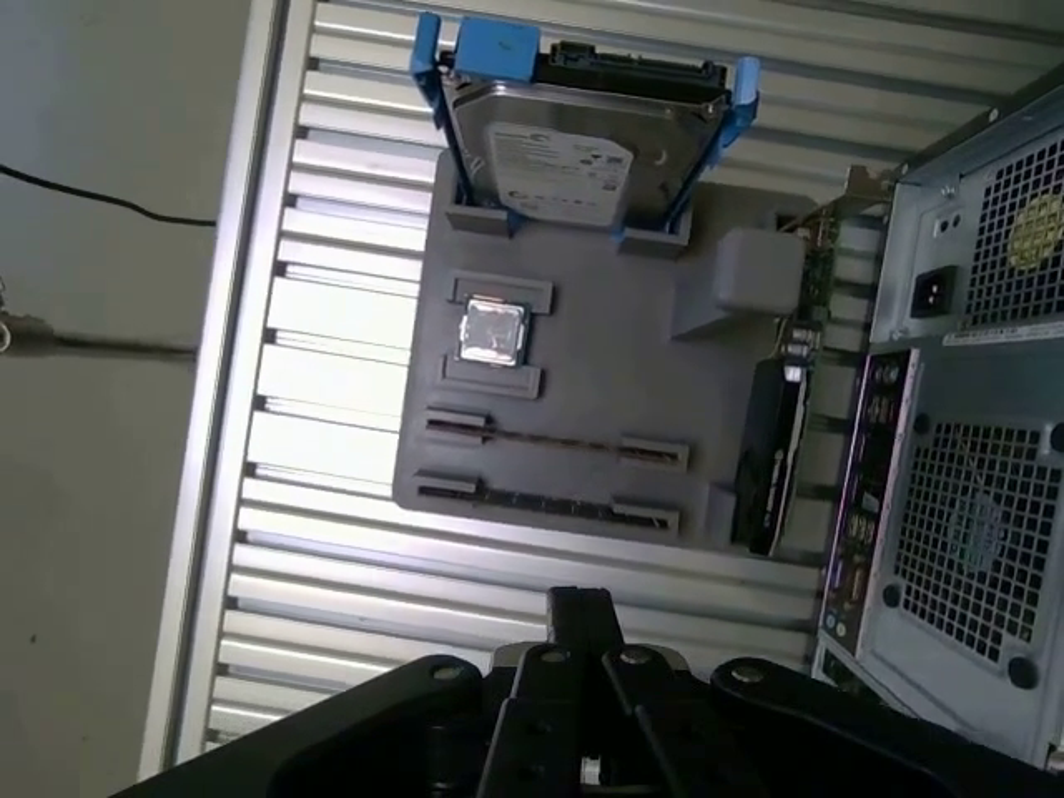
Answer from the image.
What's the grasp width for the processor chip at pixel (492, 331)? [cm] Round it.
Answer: 4cm
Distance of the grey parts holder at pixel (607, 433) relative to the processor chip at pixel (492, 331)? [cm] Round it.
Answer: 9cm
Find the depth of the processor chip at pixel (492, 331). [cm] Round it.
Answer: 36cm
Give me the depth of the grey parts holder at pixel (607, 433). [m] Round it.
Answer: 0.37m
